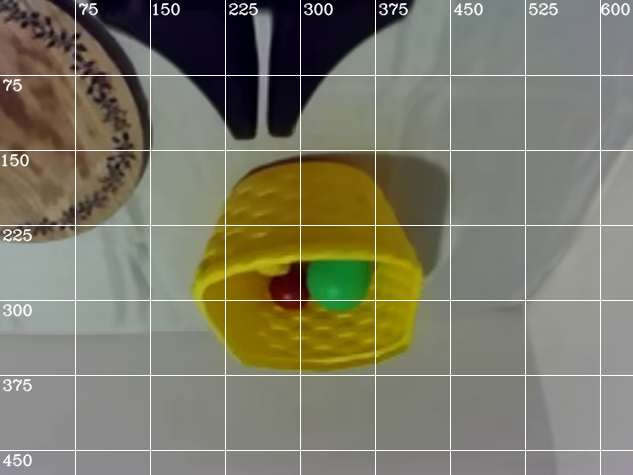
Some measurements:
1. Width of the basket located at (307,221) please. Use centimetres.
18.2 cm
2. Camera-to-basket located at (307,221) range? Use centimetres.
38.8 cm
